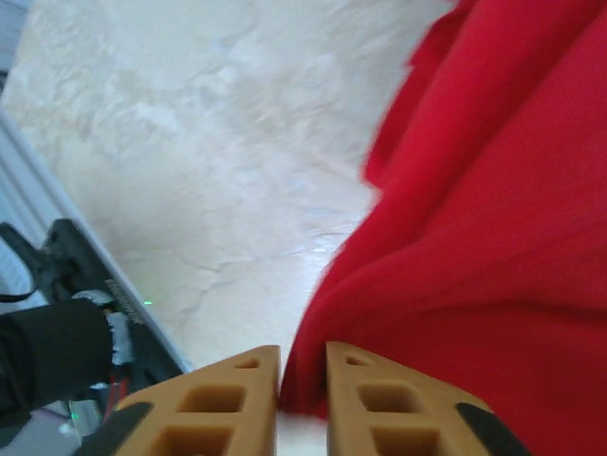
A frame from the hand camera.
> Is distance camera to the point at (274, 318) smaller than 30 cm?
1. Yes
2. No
1
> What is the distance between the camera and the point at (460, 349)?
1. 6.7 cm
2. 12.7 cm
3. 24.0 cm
2
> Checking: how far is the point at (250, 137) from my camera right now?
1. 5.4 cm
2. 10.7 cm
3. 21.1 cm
3
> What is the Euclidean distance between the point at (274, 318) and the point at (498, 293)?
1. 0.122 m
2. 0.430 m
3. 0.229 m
1
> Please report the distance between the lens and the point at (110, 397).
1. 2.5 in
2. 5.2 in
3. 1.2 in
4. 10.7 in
4
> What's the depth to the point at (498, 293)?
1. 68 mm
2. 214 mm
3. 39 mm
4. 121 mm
4
